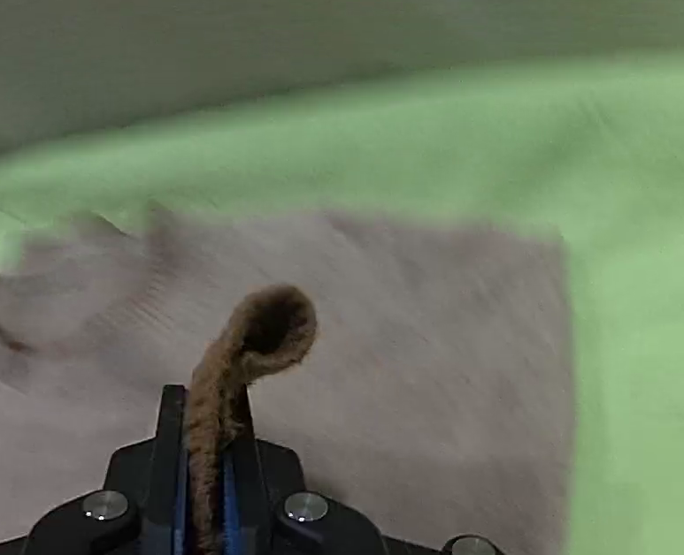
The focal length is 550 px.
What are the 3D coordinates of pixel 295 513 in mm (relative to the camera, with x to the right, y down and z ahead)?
(-6, 37, 81)

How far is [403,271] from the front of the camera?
22.7cm

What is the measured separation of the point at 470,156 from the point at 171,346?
0.159 meters

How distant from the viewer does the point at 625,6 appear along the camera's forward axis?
0.210m

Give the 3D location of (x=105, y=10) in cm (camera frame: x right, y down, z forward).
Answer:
(-10.2, -12.4, 21.1)

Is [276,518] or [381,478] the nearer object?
[276,518]

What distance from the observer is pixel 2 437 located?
0.770 feet

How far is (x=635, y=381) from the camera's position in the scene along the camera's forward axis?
19.2 centimetres

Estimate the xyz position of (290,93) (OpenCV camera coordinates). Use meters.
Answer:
(-0.023, -0.091, 0.259)

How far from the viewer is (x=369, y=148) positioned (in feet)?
0.824

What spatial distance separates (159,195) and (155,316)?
0.202ft

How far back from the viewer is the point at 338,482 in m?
0.197

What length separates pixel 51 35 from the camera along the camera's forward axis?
0.220 meters

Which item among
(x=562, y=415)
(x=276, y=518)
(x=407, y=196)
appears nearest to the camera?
(x=276, y=518)

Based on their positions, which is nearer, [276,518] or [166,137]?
[276,518]

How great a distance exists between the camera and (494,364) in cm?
20.3

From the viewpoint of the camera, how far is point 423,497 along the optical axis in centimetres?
18.9

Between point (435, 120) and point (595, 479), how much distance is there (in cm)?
17.0

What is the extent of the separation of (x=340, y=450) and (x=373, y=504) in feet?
0.082

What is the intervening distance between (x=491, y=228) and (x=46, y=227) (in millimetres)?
230

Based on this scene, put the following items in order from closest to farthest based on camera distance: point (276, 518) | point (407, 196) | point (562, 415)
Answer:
1. point (276, 518)
2. point (562, 415)
3. point (407, 196)

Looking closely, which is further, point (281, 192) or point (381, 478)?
point (281, 192)

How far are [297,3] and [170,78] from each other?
0.251 ft
